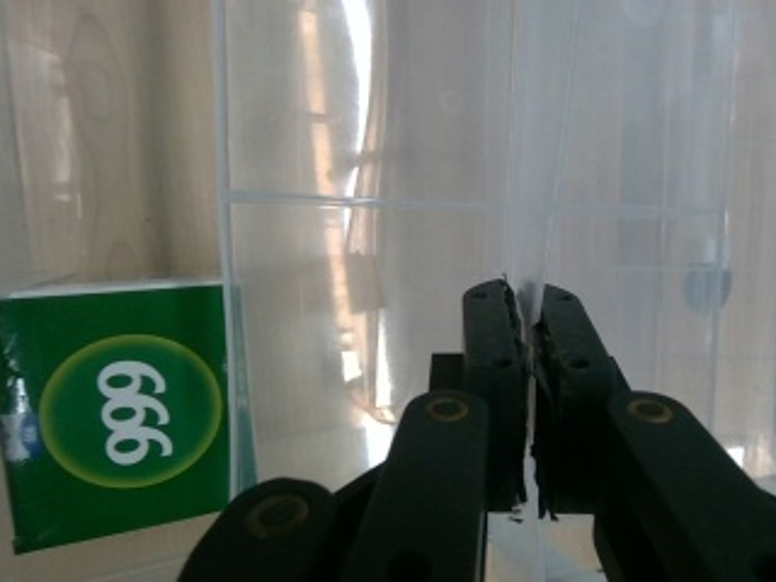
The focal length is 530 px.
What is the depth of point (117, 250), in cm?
24.0
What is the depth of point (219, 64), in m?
0.25
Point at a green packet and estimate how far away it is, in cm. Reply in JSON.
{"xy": [107, 357], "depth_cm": 17.7}
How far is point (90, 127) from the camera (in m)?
0.23
